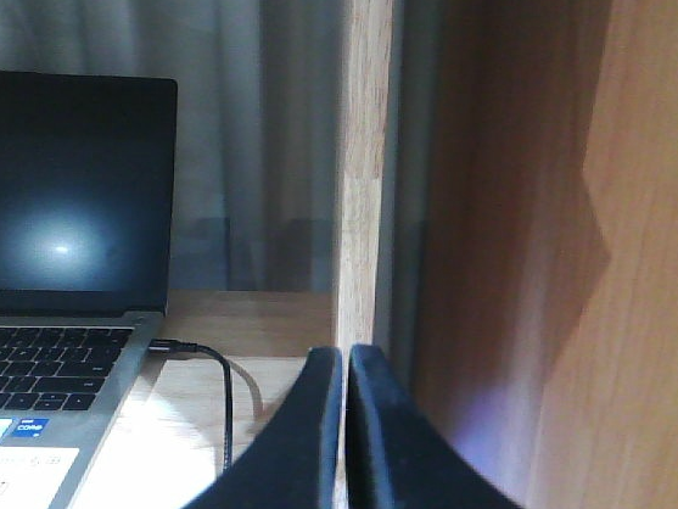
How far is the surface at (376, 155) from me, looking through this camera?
Approx. 10.2in
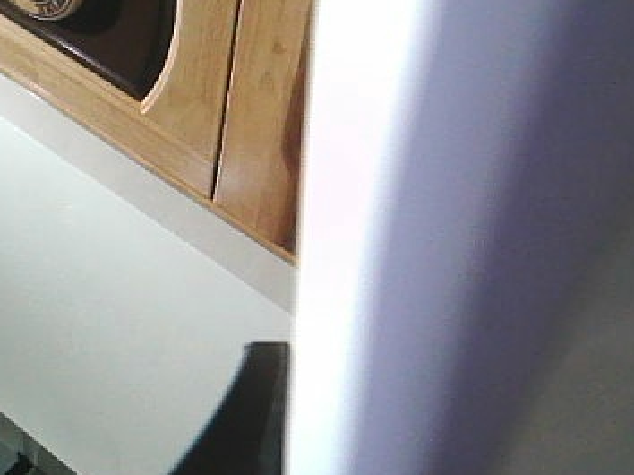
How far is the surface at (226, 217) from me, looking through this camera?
Approx. 35.7in
